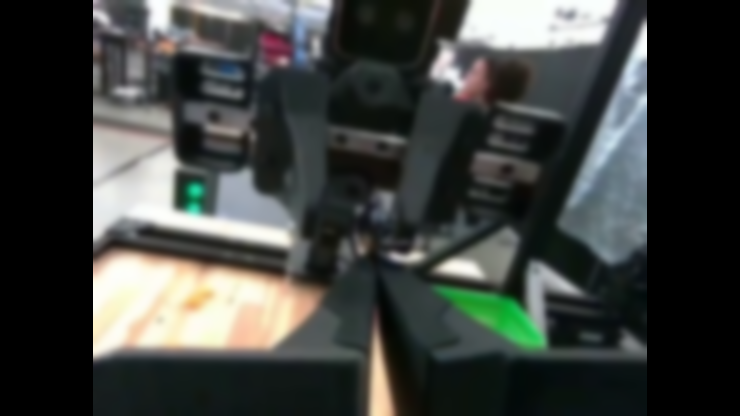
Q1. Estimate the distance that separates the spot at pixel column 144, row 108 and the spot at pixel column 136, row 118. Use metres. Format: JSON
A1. {"value_m": 0.61}

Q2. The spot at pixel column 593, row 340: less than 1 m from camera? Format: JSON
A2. {"value": true}

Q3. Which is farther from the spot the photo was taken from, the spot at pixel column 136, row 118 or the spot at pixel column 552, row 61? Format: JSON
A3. {"value": "spot at pixel column 136, row 118"}

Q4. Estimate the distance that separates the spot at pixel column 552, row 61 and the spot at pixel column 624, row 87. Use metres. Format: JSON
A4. {"value_m": 0.98}

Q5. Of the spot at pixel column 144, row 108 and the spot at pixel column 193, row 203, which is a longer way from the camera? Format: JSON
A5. {"value": "spot at pixel column 144, row 108"}

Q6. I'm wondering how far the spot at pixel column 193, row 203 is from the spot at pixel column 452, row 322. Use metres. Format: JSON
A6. {"value_m": 2.22}

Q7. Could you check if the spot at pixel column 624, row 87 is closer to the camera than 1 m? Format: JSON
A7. {"value": false}

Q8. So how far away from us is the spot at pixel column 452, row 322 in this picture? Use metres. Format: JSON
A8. {"value_m": 0.07}

